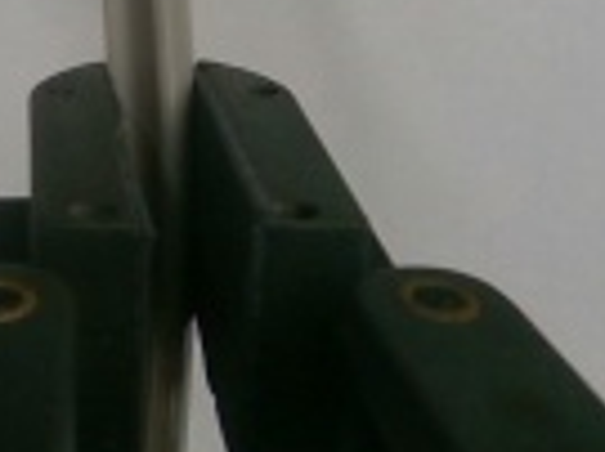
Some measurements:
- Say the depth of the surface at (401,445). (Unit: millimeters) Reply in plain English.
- The distance between the lens and the surface at (401,445) is 71 mm.
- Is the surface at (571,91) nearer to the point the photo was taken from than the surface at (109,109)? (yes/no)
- No
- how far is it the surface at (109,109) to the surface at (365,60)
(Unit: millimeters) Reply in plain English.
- Measured in 3D, the distance from the surface at (109,109) to the surface at (365,60) is 162 mm.
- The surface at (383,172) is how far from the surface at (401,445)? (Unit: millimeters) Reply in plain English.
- A string stretched from the surface at (401,445) to the surface at (383,172) would measure 179 mm.
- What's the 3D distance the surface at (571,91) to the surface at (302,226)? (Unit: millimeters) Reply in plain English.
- The Euclidean distance from the surface at (571,91) to the surface at (302,226) measures 212 mm.
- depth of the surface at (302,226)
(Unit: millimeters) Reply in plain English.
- In this image, the depth of the surface at (302,226) is roughly 82 mm.
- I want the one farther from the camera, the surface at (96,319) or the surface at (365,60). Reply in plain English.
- Between the surface at (96,319) and the surface at (365,60), the one lying at greater depth is the surface at (365,60).
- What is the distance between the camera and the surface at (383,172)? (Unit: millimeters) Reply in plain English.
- The surface at (383,172) has a depth from the camera of 247 mm.
